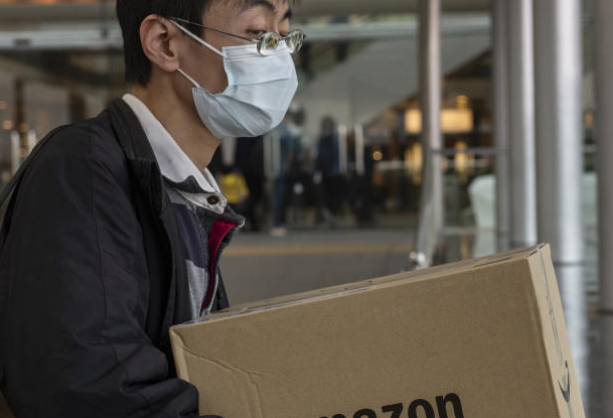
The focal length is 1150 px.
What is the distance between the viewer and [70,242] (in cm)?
149

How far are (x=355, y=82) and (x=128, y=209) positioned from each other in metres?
17.7

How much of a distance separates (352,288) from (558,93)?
979 cm

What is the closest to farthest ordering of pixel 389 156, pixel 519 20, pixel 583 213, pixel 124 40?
pixel 124 40
pixel 583 213
pixel 519 20
pixel 389 156

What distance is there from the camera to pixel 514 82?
1469 cm

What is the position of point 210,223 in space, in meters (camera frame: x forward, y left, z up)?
(1.86, 0.15, -0.02)

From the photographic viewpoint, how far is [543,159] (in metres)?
11.3

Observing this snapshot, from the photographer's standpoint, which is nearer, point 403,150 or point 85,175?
point 85,175

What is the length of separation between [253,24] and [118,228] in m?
0.47

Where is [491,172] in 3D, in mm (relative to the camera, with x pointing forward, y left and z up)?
(15197, -2445, 478)

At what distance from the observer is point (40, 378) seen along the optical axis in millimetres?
1444

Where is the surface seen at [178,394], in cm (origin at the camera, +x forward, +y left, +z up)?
(153, 17, -25)

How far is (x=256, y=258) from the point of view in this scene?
1219 centimetres

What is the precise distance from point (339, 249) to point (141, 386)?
1178cm

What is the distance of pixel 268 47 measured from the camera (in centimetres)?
191

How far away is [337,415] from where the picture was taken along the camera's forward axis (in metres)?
1.62

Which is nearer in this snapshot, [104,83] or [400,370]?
[400,370]

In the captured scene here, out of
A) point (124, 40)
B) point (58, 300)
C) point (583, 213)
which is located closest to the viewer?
point (58, 300)

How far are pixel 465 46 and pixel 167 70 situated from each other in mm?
17836

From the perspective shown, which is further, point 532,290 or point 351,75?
point 351,75

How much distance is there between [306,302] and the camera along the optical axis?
5.28 feet

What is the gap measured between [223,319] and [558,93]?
9923 mm

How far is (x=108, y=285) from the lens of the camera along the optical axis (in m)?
1.50
